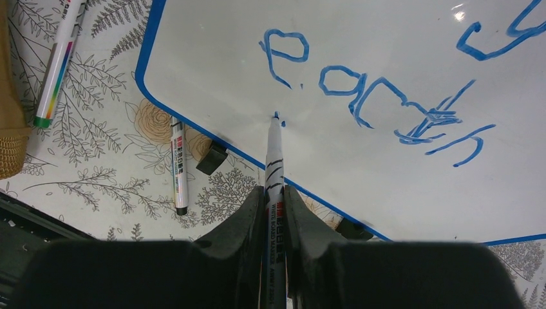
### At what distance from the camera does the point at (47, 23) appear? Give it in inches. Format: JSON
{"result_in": 7}

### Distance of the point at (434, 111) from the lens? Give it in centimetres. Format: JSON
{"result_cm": 14}

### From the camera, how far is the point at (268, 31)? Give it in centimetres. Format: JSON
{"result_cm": 12}

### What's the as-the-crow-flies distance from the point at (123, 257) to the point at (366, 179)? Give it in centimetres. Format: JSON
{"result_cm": 19}

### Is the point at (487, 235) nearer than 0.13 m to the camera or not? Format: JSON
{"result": false}

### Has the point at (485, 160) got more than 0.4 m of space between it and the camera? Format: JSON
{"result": false}

